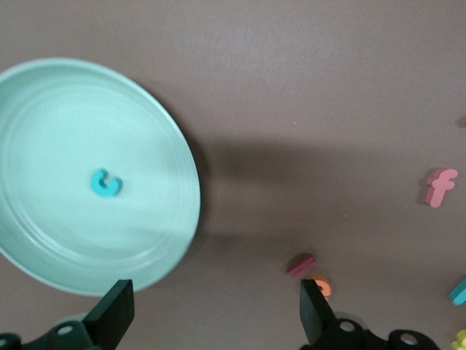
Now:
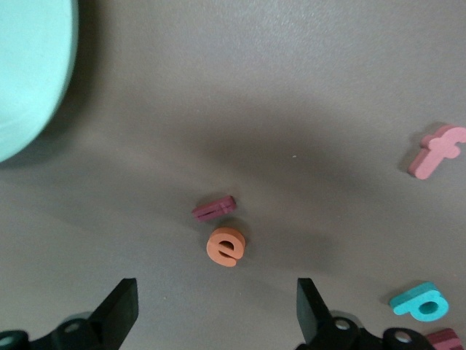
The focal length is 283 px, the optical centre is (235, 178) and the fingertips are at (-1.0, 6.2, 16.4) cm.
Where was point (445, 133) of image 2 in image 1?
[440, 174]
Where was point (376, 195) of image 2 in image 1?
[409, 224]
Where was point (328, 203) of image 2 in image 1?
[379, 237]
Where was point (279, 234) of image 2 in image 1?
[351, 269]
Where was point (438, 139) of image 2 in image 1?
[437, 180]
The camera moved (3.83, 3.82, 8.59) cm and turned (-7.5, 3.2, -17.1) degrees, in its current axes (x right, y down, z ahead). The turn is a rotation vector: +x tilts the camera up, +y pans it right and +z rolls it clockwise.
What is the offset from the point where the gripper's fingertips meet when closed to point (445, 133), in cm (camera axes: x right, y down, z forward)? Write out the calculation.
Same point in image 1: (440, 174)
Lens distortion: small
Without the rotation = (440, 174) rotated by (7.5, -3.2, 17.1) degrees = (414, 194)
Disparity in y = 194 - 133 = 61 px
Pixels from centre = 194 - 178 = 16 px
Depth = (focal length × move down - pixels from centre × move ahead) / disparity = (283 × 3.82 - 16 × 8.59) / 61 = (1081.06 - 137.44) / 61 = 943.62 / 61 = 15.5 cm
Right of the camera ≈ 11.7 cm
Down from the camera ≈ -2.5 cm
From the fingertips = (right, down, depth) - fingertips = (11.7, -2.5, 15.5) - (-1.0, 6.2, 16.4) = (12.7, -8.7, -0.9) cm
Between the fingers? no
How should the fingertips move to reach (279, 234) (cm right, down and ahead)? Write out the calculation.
Same point in image 1: (351, 269)
Lens distortion: small
Without the rotation = (351, 269) rotated by (7.5, -3.2, 17.1) degrees = (305, 255)
Disparity in x = 305 - 279 = 26 px
Pixels from centre = 305 - 235 = 70 px
Depth = (focal length × move right - pixels from centre × move ahead) / disparity = (283 × 3.83 - 70 × 8.59) / 26 = (1083.89 - 601.3) / 26 = 482.59 / 26 = 18.6 cm
Right of the camera = (x - centre x) × depth / focal length = (279 - 235) × 18.6 / 283 = 2.9 cm
Down from the camera = (y - centre y) × depth / focal length = (234 - 178) × 18.6 / 283 = 3.7 cm
From the fingertips = (right, down, depth) - fingertips = (2.9, 3.7, 18.6) - (-1.0, 6.2, 16.4) = (3.9, -2.5, 2.2) cm
Between the fingers? no
